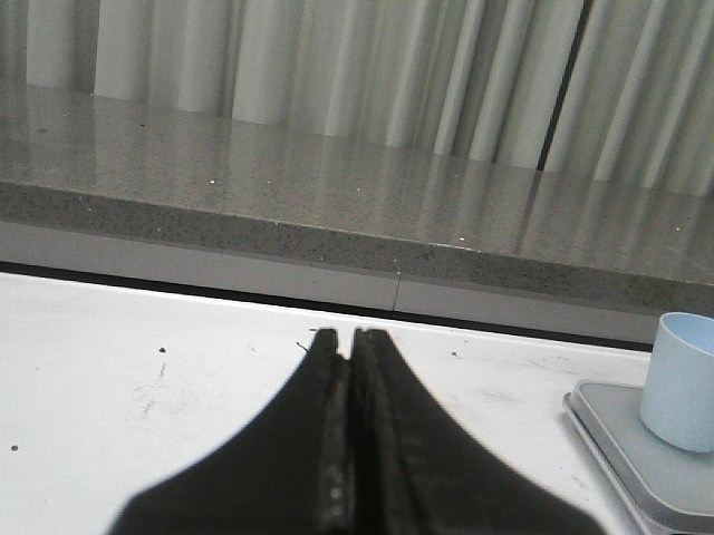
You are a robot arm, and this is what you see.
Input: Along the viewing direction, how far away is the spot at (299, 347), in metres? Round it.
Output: Roughly 0.52 metres from the viewpoint.
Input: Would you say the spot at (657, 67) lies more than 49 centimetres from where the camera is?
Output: yep
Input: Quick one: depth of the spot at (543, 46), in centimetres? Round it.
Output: Maybe 114 centimetres.
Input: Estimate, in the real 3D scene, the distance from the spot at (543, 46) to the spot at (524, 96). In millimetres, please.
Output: About 104 millimetres apart.
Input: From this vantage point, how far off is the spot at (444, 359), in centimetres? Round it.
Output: Close to 55 centimetres.
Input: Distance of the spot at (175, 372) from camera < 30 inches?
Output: yep
